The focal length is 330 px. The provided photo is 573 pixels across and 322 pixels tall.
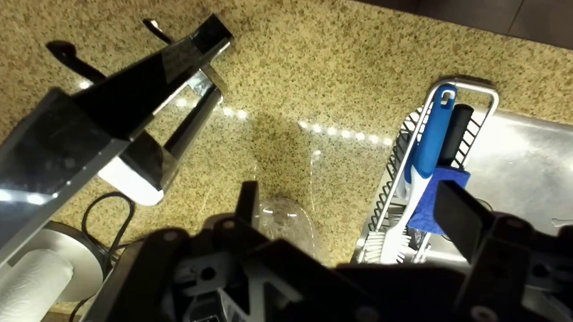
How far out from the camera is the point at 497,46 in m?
0.394

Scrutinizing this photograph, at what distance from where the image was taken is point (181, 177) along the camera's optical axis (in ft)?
1.595

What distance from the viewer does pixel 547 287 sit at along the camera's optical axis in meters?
0.115

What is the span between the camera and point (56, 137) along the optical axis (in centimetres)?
12.7

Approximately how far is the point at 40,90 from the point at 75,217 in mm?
206

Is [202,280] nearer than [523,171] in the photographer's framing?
Yes

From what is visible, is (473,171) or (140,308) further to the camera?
(473,171)

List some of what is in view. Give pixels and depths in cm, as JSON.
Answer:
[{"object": "microwave door", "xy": [119, 107], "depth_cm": 14.6}]

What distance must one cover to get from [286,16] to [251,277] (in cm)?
35.1

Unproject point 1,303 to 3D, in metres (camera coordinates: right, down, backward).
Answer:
(-0.381, 0.188, -0.436)

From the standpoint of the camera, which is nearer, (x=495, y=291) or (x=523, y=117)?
(x=495, y=291)

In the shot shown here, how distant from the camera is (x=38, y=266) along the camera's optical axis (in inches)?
19.67

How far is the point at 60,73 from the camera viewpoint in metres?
0.415

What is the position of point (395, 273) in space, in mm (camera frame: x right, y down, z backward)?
(31, 32, -94)

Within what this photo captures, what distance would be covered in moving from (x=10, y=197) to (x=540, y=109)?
21.29 inches

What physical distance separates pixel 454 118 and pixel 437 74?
2.73 inches

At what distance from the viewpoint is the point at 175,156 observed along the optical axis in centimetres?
21.5

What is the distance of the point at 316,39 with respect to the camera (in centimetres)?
39.3
